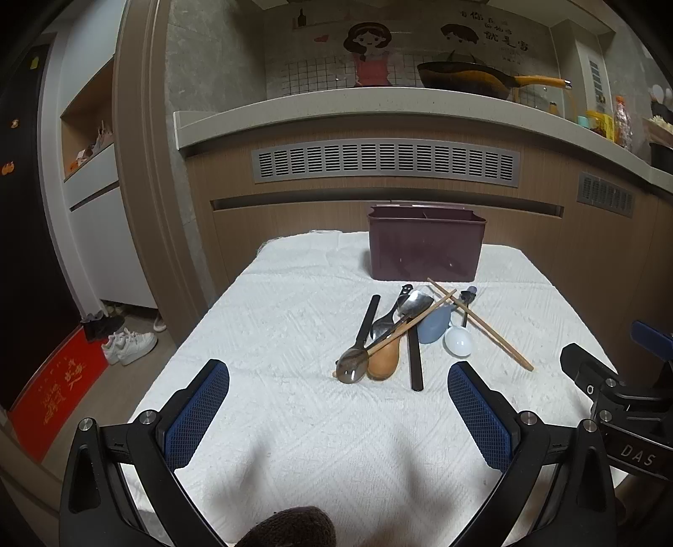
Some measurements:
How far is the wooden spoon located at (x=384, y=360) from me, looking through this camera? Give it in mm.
253 mm, roughly.

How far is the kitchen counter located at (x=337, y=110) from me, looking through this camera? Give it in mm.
406 mm, roughly.

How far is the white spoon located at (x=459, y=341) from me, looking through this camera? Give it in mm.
259 mm, roughly.

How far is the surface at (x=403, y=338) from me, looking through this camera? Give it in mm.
289 mm, roughly.

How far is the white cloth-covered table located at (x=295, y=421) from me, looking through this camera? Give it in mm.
204 mm, roughly.

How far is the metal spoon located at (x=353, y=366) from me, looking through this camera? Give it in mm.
247 mm, roughly.

